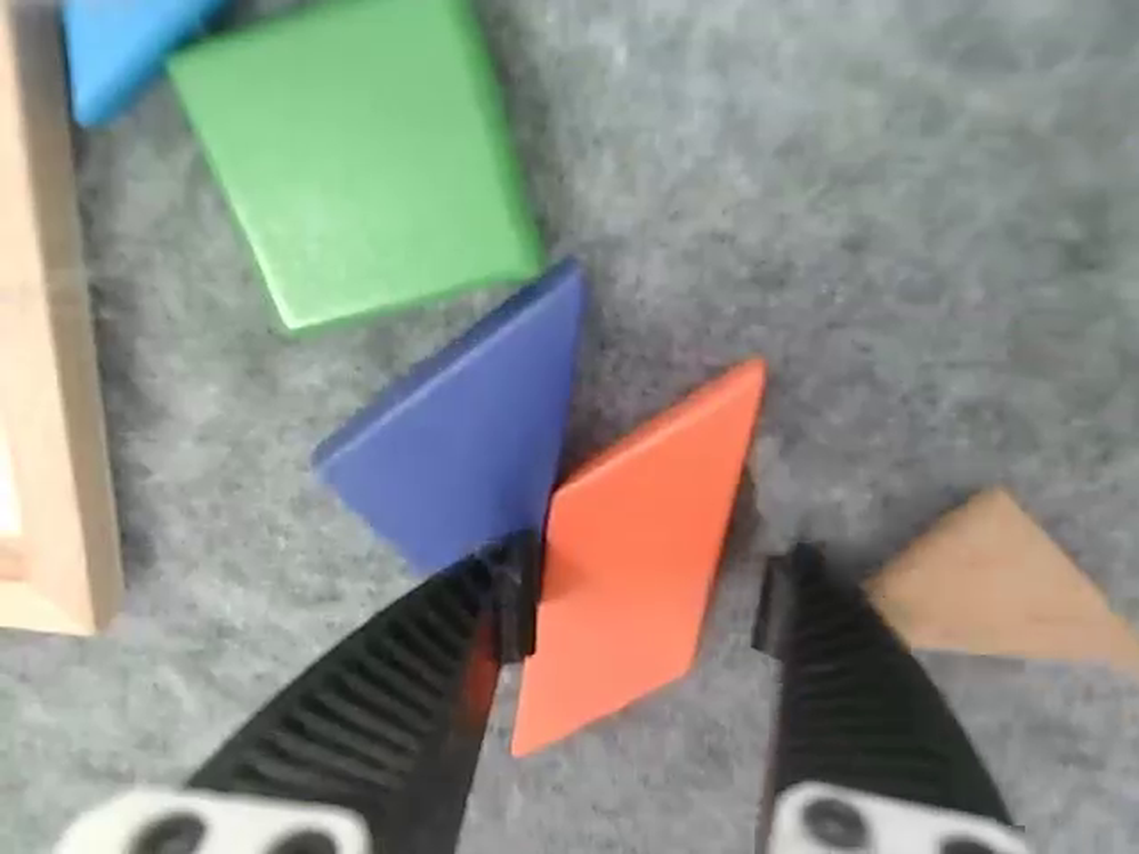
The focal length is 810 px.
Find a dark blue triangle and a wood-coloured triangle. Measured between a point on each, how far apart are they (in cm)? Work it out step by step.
Dark blue triangle: at (467, 429), depth ≈ 11.3 cm
Wood-coloured triangle: at (988, 589), depth ≈ 12.1 cm
Difference in the image plane ≈ 8.0 cm
Depth difference = 12.1 − 11.3 = 0.8 cm
Straight-line distance = √(difference in the image plane² + depth difference²) = √(8.0² + 0.8²) = 8.0 cm
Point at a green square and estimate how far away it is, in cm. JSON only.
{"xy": [365, 161], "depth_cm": 9.8}
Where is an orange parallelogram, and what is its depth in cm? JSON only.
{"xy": [632, 536], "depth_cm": 11.8}
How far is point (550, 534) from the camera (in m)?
0.12
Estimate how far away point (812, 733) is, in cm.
8.6
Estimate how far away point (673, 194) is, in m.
0.10
